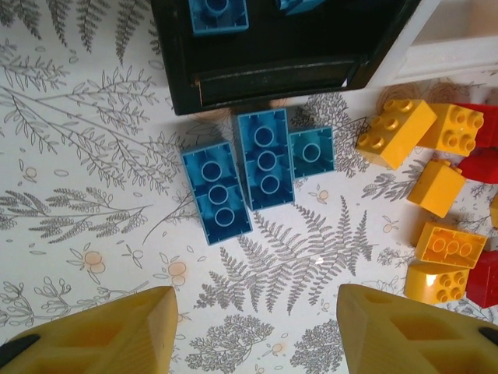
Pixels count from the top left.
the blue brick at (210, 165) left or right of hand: left
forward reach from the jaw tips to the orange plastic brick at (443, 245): 14.3 cm
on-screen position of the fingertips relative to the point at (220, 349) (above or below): above
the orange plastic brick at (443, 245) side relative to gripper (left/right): right
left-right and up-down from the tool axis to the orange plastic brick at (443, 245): 16.4 cm right, 8.6 cm down
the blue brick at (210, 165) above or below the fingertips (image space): above
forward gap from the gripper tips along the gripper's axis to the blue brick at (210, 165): 11.0 cm
